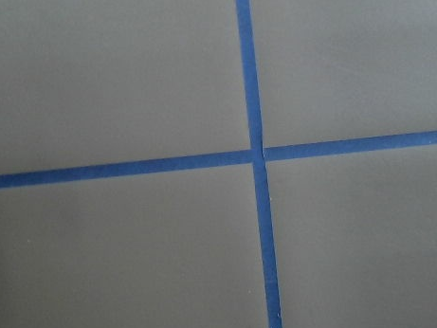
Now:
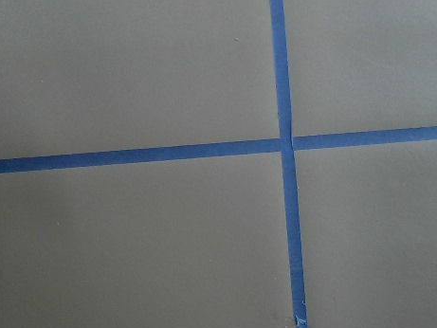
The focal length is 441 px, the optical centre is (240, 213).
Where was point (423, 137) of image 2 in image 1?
[397, 145]
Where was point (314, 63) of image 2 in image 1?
[284, 72]
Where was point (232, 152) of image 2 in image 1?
[203, 164]
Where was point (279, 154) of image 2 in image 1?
[250, 165]
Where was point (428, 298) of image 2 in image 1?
[407, 308]
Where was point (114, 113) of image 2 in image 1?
[83, 128]
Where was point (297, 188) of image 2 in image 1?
[269, 199]
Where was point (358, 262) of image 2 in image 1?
[334, 273]
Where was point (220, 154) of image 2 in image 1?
[190, 167]
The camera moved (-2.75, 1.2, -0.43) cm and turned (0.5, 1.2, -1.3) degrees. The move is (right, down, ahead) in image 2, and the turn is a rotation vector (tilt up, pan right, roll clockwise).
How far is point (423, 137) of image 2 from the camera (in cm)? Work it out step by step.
Match in image 1: (397, 145)
Lens distortion: small
Without the rotation = (397, 145) rotated by (-0.5, -1.2, 1.3) degrees = (388, 153)
Shift in x = 388 - 423 = -35 px
Pixels from centre = 388 - 240 = 148 px
Depth = (focal length * move right - pixels from centre * move ahead) / shift = (441 * (-2.75) - 148 * (-0.43)) / (-35) = (-1212.75 - (-63.64)) / (-35) = -1149.11 / (-35) = 32.8 cm
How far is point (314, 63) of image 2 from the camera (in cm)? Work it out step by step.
Match in image 1: (284, 72)
Lens distortion: small
Without the rotation = (284, 72) rotated by (-0.5, -1.2, 1.3) degrees = (278, 77)
Shift in x = 278 - 314 = -36 px
Pixels from centre = 278 - 240 = 38 px
Depth = (focal length * move right - pixels from centre * move ahead) / shift = (441 * (-2.75) - 38 * (-0.43)) / (-36) = (-1212.75 - (-16.34)) / (-36) = -1196.41 / (-36) = 33.2 cm
